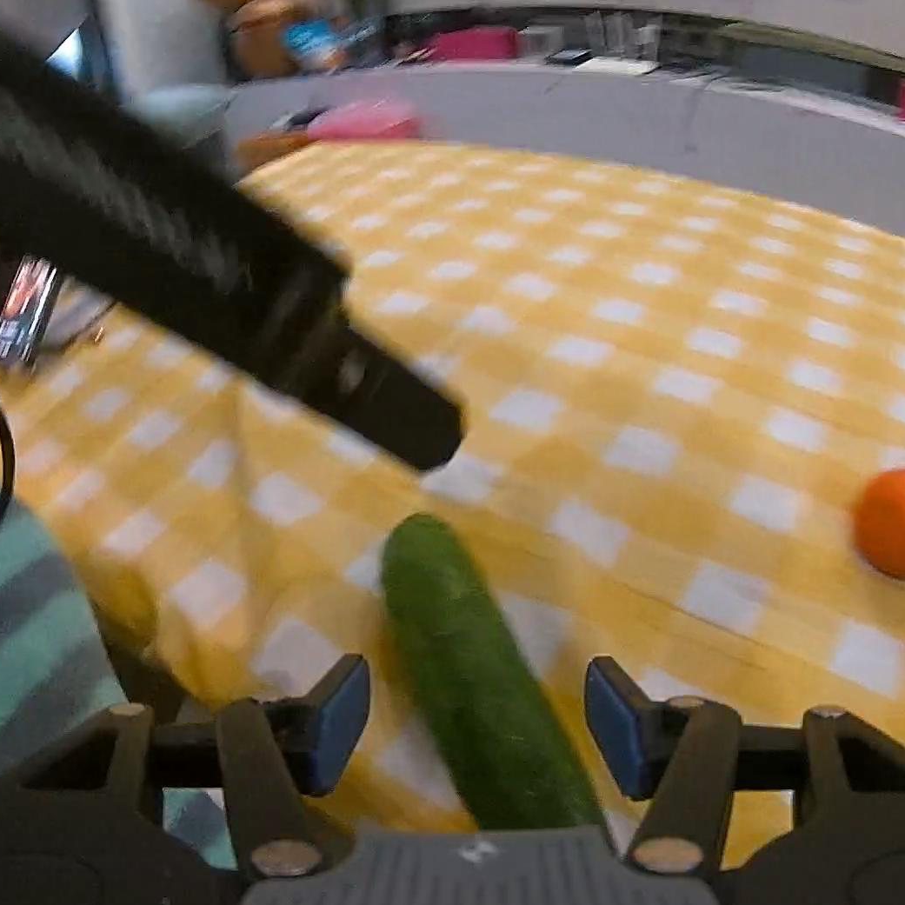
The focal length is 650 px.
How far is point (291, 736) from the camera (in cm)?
9.6
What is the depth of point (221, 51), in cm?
203.7
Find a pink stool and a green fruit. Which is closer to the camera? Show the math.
Pink stool: at (380, 119), depth ≈ 181.0 cm
Green fruit: at (505, 748), depth ≈ 17.0 cm
Comparison: 17.0 < 181.0
Closer to the camera: green fruit
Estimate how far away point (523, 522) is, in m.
0.269
